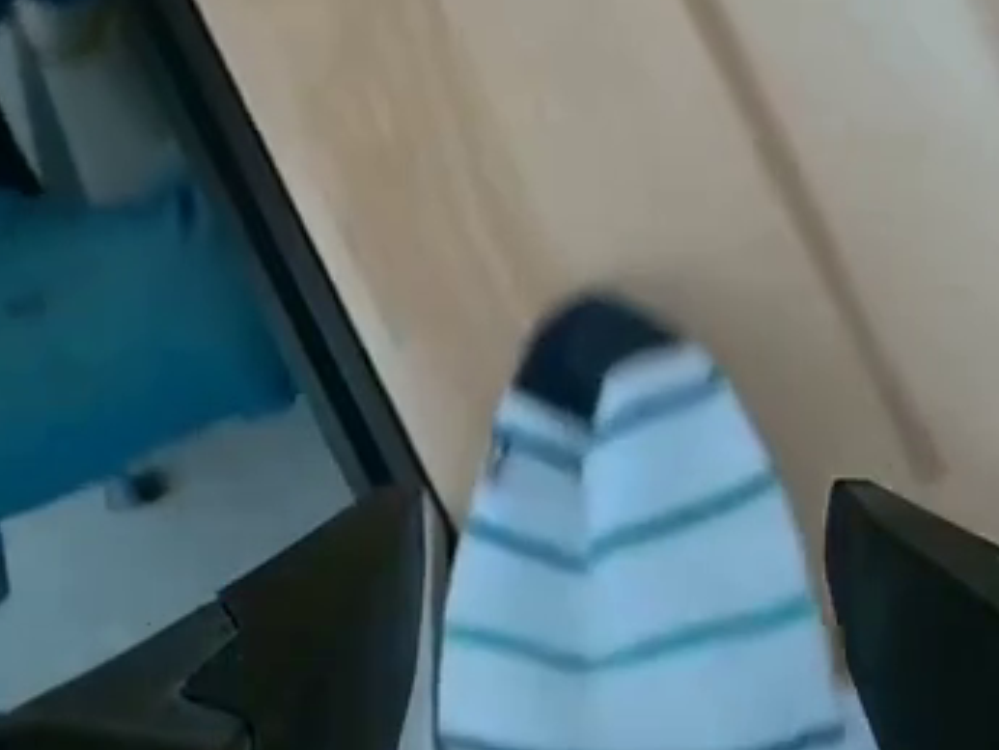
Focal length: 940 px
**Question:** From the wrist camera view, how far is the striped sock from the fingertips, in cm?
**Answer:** From the end effector fingertips to the striped sock it is 6.0 cm.

